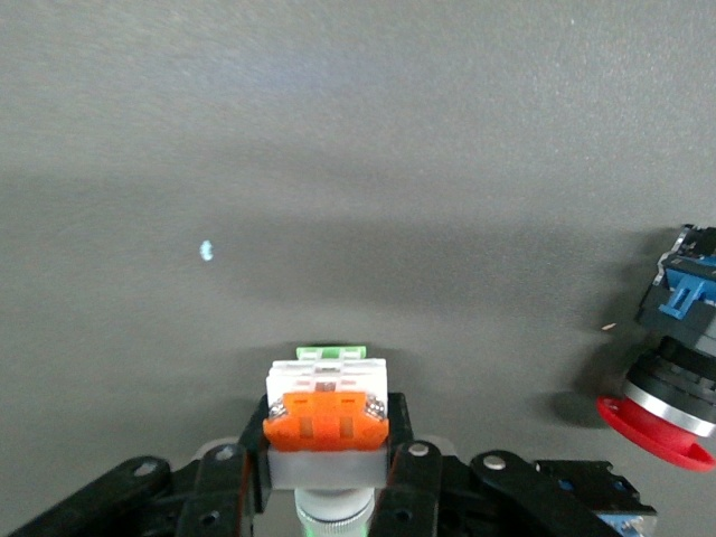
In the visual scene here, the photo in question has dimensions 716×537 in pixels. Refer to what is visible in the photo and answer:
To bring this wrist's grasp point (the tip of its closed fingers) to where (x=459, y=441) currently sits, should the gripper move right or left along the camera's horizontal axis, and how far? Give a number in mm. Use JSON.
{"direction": "right", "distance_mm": 50}

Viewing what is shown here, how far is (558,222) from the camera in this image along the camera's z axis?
0.489 feet

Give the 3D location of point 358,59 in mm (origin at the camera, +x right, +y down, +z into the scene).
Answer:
(-1, -65, 131)

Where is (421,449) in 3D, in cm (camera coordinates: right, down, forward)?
(1.6, 4.8, 11.8)

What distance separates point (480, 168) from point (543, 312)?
0.192ft

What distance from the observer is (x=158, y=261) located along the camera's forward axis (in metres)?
0.145

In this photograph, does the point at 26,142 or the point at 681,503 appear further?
the point at 681,503

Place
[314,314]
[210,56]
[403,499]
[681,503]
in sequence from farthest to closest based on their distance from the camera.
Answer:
[681,503]
[314,314]
[210,56]
[403,499]

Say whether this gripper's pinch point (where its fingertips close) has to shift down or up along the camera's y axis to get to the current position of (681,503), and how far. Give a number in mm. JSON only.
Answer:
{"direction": "down", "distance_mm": 39}

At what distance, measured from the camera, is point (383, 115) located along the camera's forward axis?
0.136 meters

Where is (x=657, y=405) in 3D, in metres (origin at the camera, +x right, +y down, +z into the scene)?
(0.096, 0.043, 0.139)

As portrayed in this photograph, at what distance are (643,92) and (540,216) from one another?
0.050 metres

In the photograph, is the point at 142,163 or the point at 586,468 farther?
the point at 586,468

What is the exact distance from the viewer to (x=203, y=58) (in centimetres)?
12.9

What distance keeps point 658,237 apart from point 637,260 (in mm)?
10

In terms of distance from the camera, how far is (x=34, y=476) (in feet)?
0.551

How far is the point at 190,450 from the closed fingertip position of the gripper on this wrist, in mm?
57

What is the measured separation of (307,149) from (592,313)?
119 mm

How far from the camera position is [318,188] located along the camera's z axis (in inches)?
5.57

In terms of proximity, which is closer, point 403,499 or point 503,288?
point 403,499

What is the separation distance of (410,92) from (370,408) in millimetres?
97

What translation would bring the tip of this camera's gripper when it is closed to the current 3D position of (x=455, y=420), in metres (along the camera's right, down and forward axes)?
(0.048, -0.004, 0.006)

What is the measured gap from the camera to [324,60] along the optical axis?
0.429 feet

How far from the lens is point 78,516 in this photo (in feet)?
0.304

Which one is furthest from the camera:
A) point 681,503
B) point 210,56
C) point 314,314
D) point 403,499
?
point 681,503

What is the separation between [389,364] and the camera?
16.1 centimetres

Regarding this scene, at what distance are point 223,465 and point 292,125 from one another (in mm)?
100
